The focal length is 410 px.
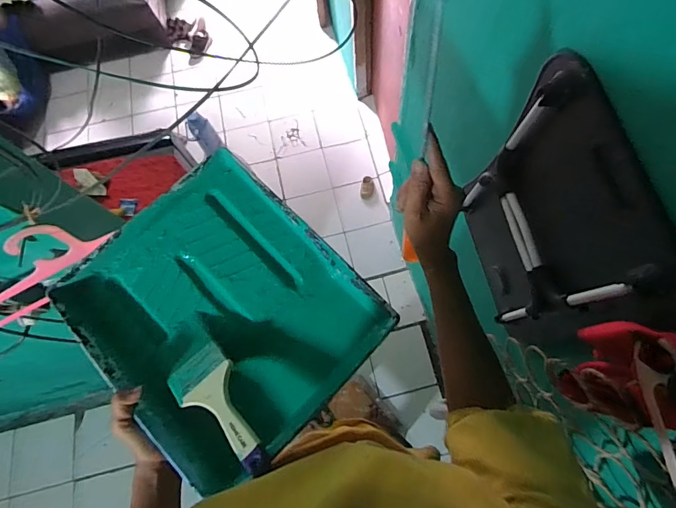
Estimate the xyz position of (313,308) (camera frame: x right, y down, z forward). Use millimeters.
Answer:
(-32, 70, 556)

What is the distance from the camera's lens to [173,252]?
1.880 ft

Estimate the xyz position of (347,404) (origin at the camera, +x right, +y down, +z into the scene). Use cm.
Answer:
(3.5, 50.2, 142.2)

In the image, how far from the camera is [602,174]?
1.732ft

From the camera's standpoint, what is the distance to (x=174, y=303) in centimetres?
56.0

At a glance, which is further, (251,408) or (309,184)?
(309,184)

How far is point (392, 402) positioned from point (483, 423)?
184.8 centimetres

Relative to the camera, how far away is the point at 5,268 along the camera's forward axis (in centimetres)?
76.6

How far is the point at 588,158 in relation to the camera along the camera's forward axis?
550 millimetres

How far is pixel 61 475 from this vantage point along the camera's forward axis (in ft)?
7.129

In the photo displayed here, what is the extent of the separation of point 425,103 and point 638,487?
3.452 ft

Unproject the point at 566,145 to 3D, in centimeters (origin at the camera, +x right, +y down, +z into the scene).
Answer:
(34.7, -16.5, 59.4)

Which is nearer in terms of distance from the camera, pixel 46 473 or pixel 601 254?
pixel 601 254

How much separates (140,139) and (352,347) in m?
1.248

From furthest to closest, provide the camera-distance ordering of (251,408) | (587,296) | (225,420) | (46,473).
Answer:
1. (46,473)
2. (587,296)
3. (251,408)
4. (225,420)

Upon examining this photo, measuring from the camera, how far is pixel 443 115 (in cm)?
115.7

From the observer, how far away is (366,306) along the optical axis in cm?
52.5

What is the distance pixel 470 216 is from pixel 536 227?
0.352m

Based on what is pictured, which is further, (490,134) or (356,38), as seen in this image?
(356,38)

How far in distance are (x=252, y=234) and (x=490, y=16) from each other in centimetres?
61.9

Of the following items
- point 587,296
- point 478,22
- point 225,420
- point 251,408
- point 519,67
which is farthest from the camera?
point 478,22

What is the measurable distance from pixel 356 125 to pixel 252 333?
2.390 m

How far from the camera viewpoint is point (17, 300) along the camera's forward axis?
79.6 cm
